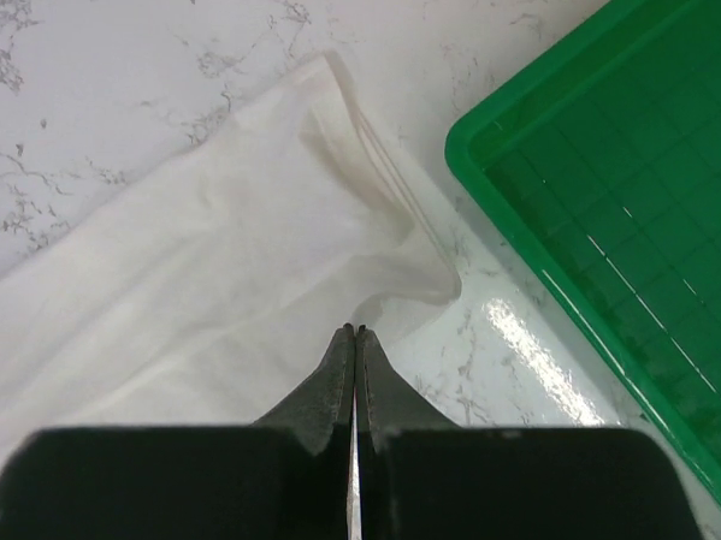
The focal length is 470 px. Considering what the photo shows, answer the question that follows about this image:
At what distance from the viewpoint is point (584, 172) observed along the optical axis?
277 mm

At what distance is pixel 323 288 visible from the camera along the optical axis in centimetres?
30.4

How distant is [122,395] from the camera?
326mm

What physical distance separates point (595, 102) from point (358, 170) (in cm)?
14.7

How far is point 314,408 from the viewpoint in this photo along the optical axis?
85 millimetres

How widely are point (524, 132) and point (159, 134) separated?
0.794 feet

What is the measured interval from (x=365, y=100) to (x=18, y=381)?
319 mm

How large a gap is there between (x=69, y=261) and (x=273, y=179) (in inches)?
6.40

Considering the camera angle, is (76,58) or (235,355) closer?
(235,355)

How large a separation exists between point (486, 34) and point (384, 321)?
19.0 centimetres

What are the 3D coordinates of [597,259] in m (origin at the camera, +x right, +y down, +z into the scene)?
(0.140, -0.006, 0.276)

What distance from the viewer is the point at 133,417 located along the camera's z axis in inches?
12.76

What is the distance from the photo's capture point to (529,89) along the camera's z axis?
0.225 meters

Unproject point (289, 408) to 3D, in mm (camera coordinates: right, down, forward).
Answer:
(-13, 26, 87)

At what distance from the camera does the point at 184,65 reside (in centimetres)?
32.4

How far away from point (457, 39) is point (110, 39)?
0.800 ft

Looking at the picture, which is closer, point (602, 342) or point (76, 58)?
point (602, 342)

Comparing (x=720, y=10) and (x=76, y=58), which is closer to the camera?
(x=720, y=10)

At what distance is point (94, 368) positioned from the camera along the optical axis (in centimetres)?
33.0

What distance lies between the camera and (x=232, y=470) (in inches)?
1.25

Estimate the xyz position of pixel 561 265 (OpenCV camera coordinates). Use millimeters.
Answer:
(120, -3, 279)

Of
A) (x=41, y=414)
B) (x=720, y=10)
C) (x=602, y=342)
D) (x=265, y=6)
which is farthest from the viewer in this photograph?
(x=41, y=414)

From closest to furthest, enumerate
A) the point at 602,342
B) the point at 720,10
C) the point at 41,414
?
the point at 602,342 → the point at 720,10 → the point at 41,414
